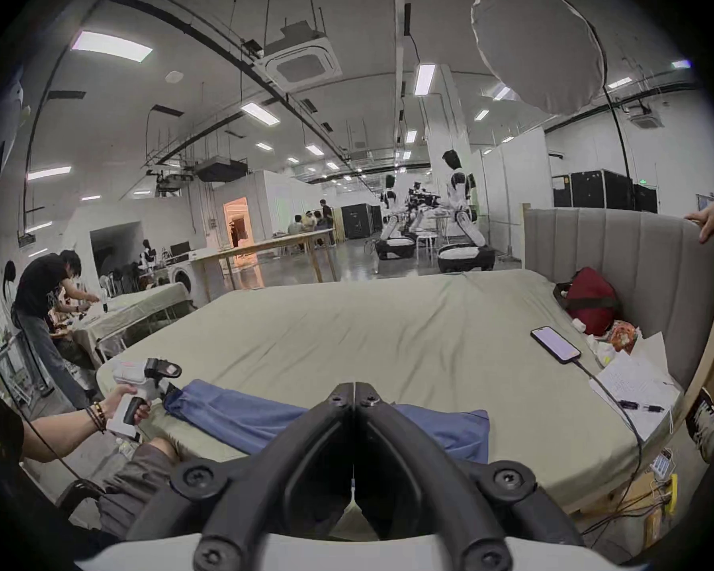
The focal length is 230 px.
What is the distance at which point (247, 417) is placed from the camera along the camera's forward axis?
0.373m

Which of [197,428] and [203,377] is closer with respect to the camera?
[197,428]

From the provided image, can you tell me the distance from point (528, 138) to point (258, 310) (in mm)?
3329

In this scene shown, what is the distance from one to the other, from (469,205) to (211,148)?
8.530 metres

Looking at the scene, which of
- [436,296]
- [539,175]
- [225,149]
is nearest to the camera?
[436,296]

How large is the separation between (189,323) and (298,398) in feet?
3.173

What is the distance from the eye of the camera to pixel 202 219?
6.526 meters

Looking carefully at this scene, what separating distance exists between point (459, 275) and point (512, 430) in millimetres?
974

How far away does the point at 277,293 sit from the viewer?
130.6cm

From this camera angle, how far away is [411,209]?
3870 mm

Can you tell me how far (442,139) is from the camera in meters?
4.925

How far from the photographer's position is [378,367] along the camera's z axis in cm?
51.6

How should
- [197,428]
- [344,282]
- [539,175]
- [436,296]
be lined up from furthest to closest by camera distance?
1. [539,175]
2. [344,282]
3. [436,296]
4. [197,428]

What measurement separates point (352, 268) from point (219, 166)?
541.2 cm

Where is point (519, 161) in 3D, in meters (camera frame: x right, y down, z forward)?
(2.152, -1.645, 2.191)

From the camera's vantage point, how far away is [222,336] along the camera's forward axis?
0.790 meters

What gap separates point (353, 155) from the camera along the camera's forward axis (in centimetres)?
806.8

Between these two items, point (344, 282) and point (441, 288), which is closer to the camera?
point (441, 288)

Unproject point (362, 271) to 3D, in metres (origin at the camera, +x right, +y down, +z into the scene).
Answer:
(0.090, -0.229, 3.654)

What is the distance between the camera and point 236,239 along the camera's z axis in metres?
7.500

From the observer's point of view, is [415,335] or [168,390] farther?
[415,335]

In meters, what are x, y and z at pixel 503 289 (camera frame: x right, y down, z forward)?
(0.630, 0.015, 0.843)

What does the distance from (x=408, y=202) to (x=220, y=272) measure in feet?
10.922
